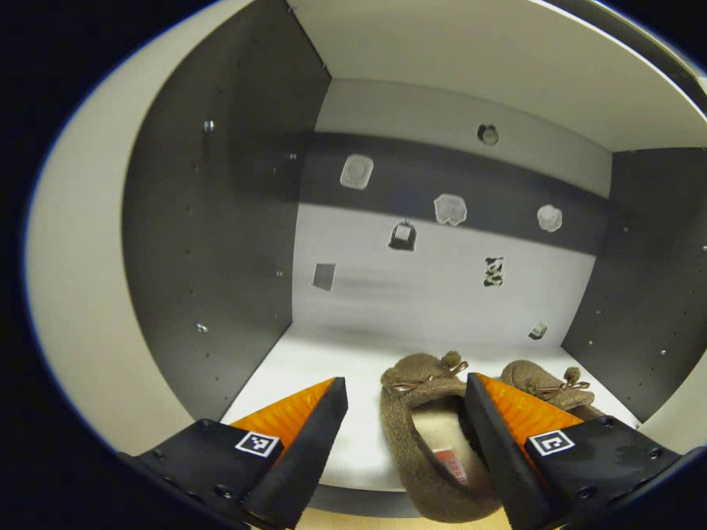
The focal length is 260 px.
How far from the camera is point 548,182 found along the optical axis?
0.274m

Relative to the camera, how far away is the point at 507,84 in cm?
20.0

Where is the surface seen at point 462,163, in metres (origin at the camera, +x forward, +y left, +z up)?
(0.294, -0.139, 0.156)

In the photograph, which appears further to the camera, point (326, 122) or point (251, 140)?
point (326, 122)

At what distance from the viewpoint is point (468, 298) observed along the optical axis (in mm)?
361

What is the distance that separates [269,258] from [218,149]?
0.167m

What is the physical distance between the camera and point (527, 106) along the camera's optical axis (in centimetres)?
23.4

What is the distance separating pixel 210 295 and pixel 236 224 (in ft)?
0.237

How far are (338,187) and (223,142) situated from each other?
0.199 metres

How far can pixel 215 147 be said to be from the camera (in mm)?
147

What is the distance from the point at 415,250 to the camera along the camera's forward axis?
34.8 centimetres

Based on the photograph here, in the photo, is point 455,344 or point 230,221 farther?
point 455,344

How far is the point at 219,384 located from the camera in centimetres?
19.5

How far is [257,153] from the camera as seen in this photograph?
0.680 feet

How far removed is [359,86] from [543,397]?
467mm

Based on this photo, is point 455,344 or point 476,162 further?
point 455,344

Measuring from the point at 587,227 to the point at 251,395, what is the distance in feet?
1.789

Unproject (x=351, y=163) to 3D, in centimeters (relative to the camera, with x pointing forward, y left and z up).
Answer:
(32.0, 0.7, 15.3)

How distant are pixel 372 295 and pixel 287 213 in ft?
0.601

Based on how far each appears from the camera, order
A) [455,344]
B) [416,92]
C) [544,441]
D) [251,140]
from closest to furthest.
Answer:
[544,441] → [251,140] → [416,92] → [455,344]

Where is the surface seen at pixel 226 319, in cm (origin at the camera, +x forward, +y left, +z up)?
(21.3, 12.1, -5.6)

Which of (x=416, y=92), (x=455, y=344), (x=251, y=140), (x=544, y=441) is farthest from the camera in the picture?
(x=455, y=344)

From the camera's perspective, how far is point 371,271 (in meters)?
0.370
